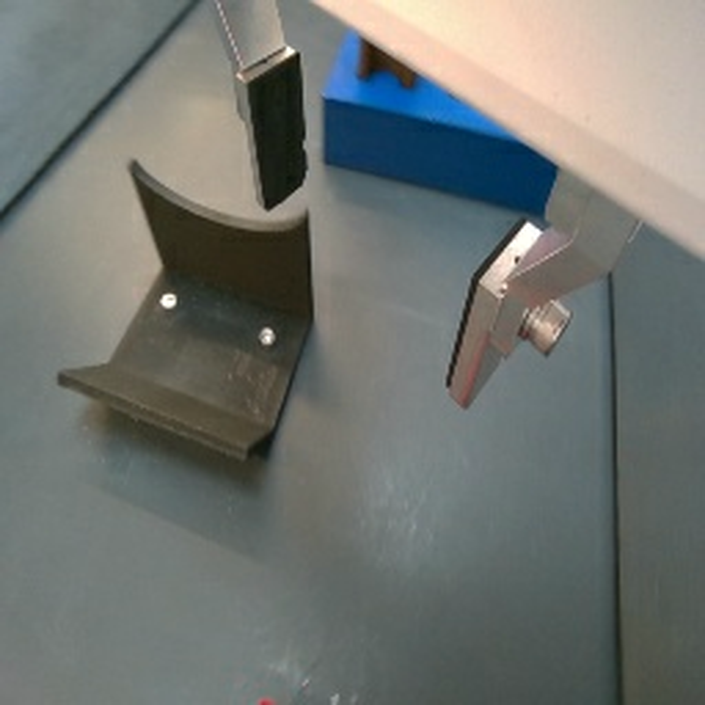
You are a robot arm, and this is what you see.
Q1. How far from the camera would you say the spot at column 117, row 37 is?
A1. 0.439 metres

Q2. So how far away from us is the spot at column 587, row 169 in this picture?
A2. 0.068 metres

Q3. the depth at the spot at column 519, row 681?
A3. 0.214 metres

